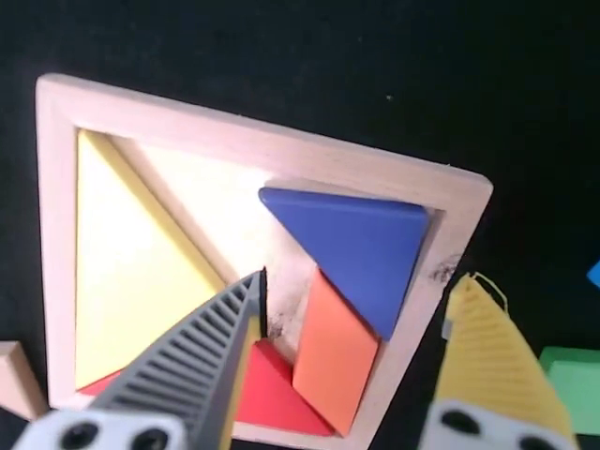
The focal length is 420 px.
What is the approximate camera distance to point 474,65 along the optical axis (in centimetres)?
12.3

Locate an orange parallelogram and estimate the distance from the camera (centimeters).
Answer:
[332,352], 16.0 centimeters

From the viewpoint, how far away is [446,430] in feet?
0.236

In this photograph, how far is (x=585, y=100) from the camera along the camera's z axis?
4.99 inches

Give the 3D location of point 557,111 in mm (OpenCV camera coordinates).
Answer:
(78, -35, 128)

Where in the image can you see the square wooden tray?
[281, 151]

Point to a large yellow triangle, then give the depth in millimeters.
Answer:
[131, 263], 146 millimeters

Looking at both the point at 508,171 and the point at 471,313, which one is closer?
the point at 471,313

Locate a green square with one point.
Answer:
(573, 376)

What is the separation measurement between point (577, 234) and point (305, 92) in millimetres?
104

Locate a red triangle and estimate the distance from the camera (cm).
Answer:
(267, 399), 17.0 cm

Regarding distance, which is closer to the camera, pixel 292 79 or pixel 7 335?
pixel 292 79

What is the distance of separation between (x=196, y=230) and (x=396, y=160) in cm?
6.9

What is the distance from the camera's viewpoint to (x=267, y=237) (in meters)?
0.144

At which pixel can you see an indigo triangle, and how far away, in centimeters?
(352, 233), 13.8 centimeters

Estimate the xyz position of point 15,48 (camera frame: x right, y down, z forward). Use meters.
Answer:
(-0.082, -0.051, 0.121)

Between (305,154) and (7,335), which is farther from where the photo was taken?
(7,335)

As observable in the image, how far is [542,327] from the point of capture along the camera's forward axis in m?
0.159

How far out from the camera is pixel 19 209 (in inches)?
5.57

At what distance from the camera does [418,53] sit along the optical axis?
0.122 metres

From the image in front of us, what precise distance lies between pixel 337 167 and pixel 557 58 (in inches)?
2.75

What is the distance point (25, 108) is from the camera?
12.8 cm

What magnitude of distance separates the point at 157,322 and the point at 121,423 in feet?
0.284
